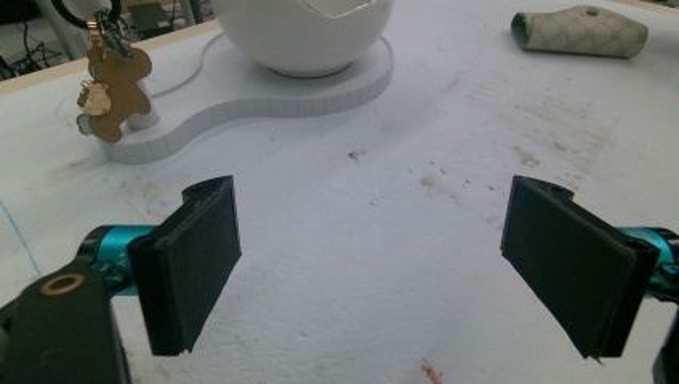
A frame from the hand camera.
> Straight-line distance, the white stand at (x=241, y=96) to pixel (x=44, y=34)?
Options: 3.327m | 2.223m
2.223m
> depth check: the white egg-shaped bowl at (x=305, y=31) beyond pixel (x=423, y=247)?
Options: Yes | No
Yes
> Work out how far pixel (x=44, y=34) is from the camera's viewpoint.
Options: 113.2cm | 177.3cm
177.3cm
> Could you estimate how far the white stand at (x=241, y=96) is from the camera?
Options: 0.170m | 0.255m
0.255m
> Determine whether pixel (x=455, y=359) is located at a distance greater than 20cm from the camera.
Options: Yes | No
No
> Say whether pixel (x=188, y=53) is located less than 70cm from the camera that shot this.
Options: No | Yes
Yes
